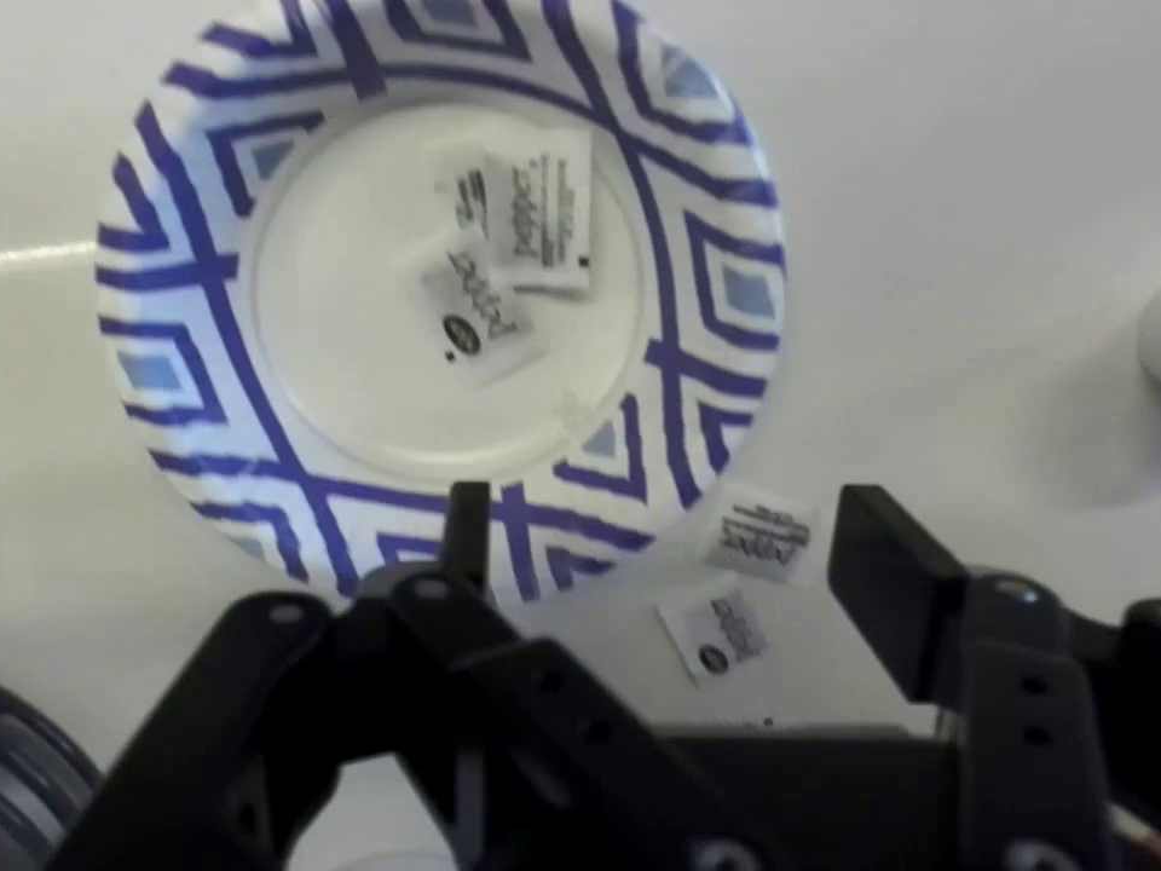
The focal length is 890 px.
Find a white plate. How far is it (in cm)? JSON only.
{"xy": [306, 413], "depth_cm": 23.3}
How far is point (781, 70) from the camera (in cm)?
21.2
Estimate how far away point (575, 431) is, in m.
0.24
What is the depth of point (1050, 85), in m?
0.21
